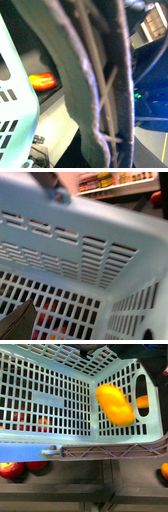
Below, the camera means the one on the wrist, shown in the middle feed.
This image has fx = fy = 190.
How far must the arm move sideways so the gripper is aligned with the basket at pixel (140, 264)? Right: 4.1 cm
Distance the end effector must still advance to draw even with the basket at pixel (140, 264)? Around 9.4 cm
